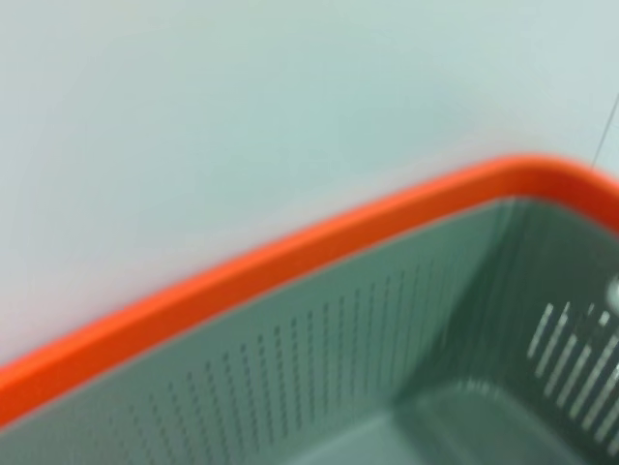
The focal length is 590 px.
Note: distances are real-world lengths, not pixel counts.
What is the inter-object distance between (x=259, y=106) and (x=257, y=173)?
3.4cm

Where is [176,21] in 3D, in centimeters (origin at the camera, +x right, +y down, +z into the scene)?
(-4.6, -7.8, 21.5)

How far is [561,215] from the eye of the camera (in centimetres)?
32.7

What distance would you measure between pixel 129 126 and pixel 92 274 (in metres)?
0.072

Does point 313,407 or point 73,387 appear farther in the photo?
point 313,407

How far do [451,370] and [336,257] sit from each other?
0.579 feet

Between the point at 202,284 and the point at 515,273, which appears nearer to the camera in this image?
the point at 202,284

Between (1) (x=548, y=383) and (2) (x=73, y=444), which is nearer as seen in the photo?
(2) (x=73, y=444)

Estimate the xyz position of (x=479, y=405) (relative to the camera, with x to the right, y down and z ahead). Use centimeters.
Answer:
(12.8, 12.3, 43.2)

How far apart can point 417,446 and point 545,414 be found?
0.293 ft

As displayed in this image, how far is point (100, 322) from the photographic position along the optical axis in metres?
0.260

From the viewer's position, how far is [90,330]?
10.05 inches

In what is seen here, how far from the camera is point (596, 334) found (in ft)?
1.130

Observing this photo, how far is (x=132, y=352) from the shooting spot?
0.264 metres

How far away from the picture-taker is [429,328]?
385mm

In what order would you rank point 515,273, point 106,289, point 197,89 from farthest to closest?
1. point 515,273
2. point 106,289
3. point 197,89

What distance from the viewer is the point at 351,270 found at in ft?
1.014

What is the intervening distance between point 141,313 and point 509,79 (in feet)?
0.704

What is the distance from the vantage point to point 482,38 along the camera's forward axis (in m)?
0.278

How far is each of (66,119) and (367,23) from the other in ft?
0.409

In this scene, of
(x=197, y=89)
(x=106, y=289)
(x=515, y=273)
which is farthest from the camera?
(x=515, y=273)

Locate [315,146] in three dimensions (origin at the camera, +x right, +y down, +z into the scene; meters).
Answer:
(0.006, -0.041, 0.272)

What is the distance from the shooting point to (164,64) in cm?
22.3
